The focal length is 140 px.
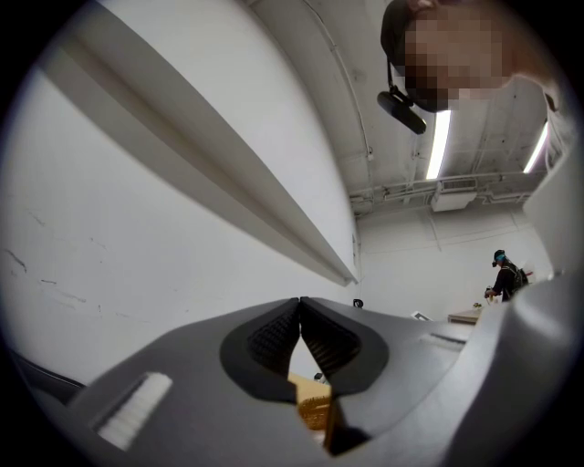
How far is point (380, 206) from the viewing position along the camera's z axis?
313.5 centimetres

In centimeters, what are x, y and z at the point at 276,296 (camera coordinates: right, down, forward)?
(-8.8, 31.7, 63.1)

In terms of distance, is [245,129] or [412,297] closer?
[245,129]

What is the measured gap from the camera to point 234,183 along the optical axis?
0.490 m

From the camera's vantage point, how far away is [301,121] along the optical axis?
78.8 cm

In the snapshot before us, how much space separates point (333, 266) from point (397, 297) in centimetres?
195.5

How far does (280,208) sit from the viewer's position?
0.612 meters

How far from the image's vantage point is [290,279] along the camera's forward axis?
76.3 cm

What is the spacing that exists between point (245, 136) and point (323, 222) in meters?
0.650

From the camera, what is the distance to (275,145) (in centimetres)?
46.2

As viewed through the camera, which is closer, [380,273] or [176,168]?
[176,168]

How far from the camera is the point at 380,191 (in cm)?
243.7

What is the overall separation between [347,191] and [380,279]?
6.347ft

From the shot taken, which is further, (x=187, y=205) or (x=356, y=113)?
(x=356, y=113)

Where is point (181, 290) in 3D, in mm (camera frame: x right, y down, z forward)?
(-298, 153, 282)

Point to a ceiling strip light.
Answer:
[438,146]

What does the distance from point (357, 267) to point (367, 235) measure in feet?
3.105

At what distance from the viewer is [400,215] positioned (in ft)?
9.237
